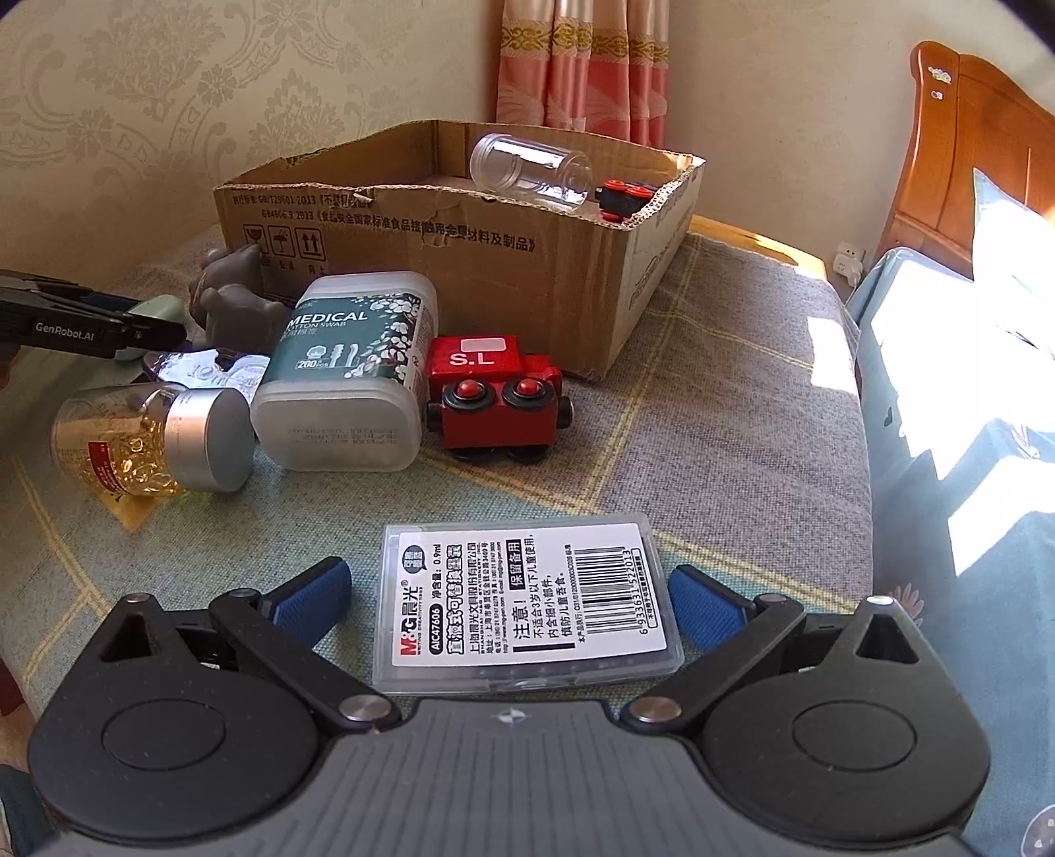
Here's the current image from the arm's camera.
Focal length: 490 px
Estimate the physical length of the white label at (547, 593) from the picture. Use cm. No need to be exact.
approx. 8 cm
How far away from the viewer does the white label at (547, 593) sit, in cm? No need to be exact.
approx. 14 cm
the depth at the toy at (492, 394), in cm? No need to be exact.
approx. 17 cm
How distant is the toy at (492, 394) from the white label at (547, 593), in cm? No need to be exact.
approx. 7 cm
